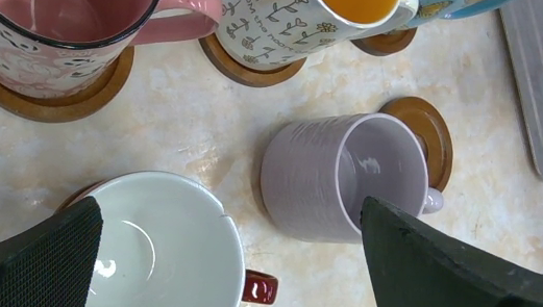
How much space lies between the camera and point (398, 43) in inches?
18.29

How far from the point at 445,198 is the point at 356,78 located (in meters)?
0.167

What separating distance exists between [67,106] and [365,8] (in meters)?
0.206

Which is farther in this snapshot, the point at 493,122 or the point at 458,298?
the point at 493,122

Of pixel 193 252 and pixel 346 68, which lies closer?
pixel 193 252

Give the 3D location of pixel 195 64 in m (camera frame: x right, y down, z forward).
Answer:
(-0.061, -0.071, 0.352)

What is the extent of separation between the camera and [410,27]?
1.400 feet

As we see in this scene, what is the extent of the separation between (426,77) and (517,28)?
0.614 ft

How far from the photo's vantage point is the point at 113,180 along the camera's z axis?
223 mm

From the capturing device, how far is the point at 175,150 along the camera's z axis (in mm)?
337

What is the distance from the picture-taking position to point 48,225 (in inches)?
4.34

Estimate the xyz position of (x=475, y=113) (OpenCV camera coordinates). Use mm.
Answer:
(233, -46, 538)

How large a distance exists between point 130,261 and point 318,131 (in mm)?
159

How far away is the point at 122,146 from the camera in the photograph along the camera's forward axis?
31.6 cm

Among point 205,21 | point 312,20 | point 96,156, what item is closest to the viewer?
point 205,21

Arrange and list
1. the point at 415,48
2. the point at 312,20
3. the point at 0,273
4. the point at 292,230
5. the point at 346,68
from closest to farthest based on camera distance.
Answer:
the point at 0,273 < the point at 312,20 < the point at 292,230 < the point at 346,68 < the point at 415,48

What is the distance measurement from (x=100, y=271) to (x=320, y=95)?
0.242 m

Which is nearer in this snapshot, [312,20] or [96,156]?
[312,20]

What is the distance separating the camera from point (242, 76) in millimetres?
362

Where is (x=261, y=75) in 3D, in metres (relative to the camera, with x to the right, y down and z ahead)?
(-0.009, -0.064, 0.370)

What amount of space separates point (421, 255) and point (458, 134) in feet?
1.472

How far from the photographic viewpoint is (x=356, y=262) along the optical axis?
42.5 centimetres

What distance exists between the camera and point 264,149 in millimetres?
380
